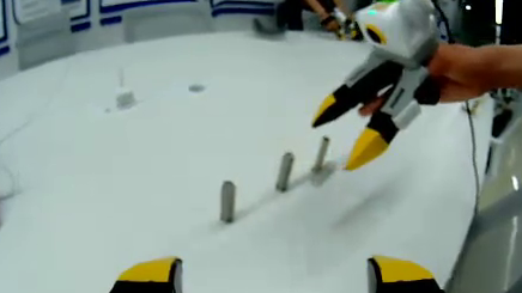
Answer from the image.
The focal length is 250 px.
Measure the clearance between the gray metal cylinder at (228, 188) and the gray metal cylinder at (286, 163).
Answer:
About 7.6 cm.
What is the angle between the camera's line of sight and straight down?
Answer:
About 54 deg.
